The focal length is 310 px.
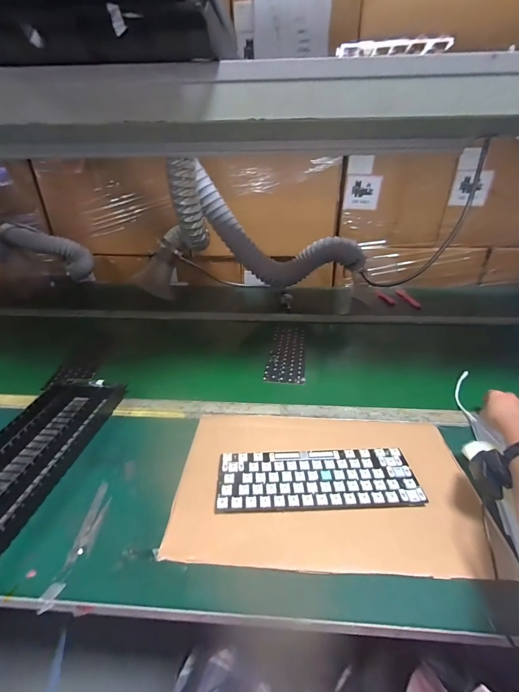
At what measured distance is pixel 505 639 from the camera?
305mm

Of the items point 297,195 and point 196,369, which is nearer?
point 196,369

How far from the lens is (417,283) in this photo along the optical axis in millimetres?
1445

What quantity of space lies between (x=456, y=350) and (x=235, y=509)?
860 millimetres

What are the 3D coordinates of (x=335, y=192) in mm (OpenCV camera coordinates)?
(265, -538, 1090)

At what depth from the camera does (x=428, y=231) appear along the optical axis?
119.3 centimetres

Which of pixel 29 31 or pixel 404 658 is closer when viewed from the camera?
pixel 29 31

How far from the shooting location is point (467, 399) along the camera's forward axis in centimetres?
95.5

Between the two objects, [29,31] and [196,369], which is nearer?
[29,31]

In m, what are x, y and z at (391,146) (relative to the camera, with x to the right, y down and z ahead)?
(0.418, -0.632, 0.987)

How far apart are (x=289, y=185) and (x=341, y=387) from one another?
802mm

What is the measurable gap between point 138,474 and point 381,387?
926 mm

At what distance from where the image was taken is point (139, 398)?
0.64 m

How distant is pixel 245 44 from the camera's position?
2.942 feet

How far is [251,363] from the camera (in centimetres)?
82.5

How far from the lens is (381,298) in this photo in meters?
1.11

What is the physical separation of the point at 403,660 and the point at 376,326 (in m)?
0.83

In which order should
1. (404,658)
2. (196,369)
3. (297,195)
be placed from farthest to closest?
(297,195) > (196,369) > (404,658)

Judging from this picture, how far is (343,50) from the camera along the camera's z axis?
0.38 metres

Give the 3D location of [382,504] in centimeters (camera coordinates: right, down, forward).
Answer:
(16.3, 21.0, 41.4)

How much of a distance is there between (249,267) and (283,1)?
70.8 cm

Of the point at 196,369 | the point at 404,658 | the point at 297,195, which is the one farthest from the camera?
the point at 297,195

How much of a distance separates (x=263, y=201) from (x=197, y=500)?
113.9 cm
